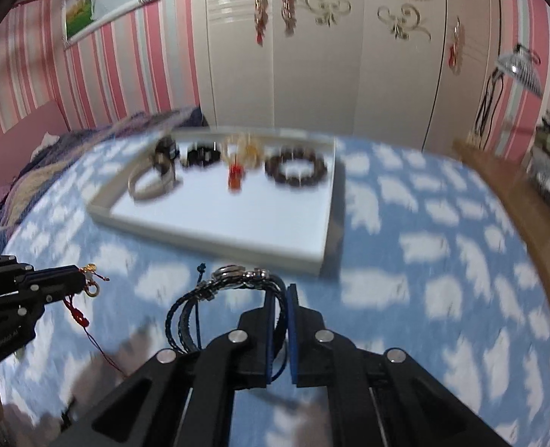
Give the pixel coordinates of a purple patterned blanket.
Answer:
[33,179]

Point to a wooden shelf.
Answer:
(524, 194)

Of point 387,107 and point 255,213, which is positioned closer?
point 255,213

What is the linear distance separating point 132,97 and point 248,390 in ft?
7.59

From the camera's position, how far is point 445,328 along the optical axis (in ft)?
0.54

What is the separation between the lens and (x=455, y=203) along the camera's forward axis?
0.29 metres

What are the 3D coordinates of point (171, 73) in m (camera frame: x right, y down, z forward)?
(-0.830, -1.212, 1.448)

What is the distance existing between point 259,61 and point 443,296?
1117 mm

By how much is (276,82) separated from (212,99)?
13.47 inches

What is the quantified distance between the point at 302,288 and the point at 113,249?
0.24 metres

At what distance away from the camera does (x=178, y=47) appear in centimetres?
129.0

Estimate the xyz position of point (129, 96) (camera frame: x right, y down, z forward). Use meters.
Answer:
(-1.329, -1.168, 1.584)

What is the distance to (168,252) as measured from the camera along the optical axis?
241 mm

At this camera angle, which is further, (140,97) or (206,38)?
(140,97)

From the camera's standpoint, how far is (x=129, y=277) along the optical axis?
0.21 metres

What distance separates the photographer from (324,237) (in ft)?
0.69

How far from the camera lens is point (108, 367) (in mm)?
142

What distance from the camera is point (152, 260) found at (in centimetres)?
23.3

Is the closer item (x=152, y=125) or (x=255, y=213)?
(x=255, y=213)
